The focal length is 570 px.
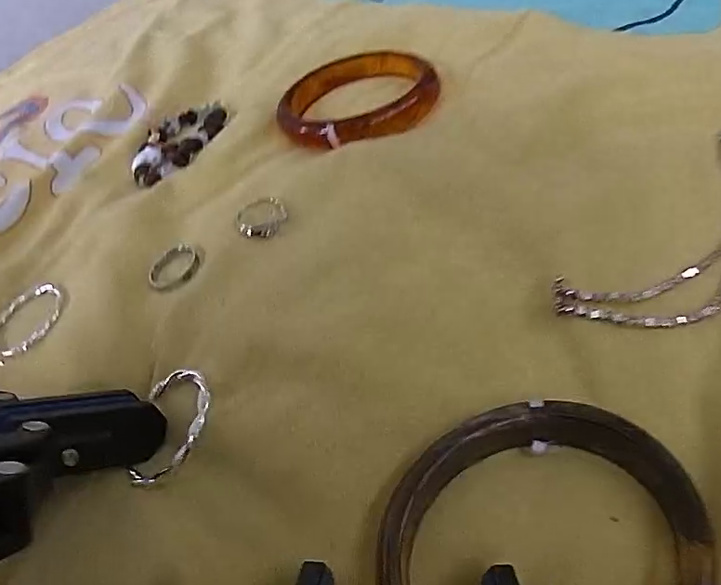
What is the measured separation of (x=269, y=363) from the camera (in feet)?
0.526

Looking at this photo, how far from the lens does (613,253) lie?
16.4cm

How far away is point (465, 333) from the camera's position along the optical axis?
0.153 m

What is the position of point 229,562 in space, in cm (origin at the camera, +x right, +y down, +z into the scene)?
(-3.1, 6.1, 12.0)

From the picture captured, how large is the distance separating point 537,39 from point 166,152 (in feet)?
0.647

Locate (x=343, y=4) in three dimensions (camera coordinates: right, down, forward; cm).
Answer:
(-1.6, -21.1, 37.8)

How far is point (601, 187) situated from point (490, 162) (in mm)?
41

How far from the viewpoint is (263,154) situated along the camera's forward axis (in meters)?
0.248

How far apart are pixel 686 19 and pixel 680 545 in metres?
0.334

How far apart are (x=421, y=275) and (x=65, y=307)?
0.453 ft

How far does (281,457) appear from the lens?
5.39 inches

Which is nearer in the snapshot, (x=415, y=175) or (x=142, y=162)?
(x=415, y=175)

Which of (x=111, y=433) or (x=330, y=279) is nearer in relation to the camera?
(x=111, y=433)

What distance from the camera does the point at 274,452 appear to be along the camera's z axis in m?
0.139

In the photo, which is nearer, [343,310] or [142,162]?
[343,310]

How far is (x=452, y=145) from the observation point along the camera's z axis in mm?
216

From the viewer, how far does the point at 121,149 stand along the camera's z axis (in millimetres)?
297

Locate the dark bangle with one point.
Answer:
(544, 536)
